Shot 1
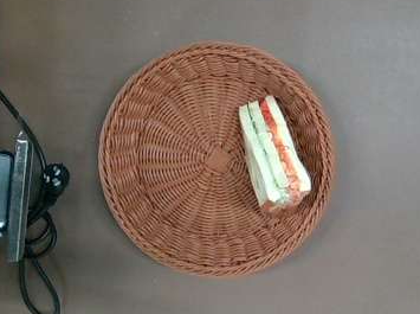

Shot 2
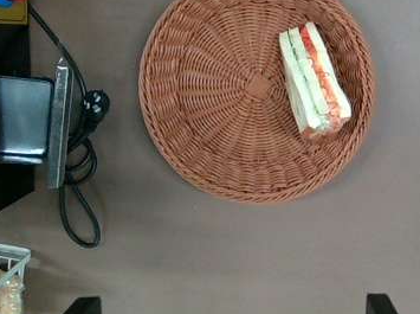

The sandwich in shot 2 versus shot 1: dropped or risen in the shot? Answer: Risen
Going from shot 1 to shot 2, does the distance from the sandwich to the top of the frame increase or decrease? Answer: Decrease
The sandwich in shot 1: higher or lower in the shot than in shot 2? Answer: Lower
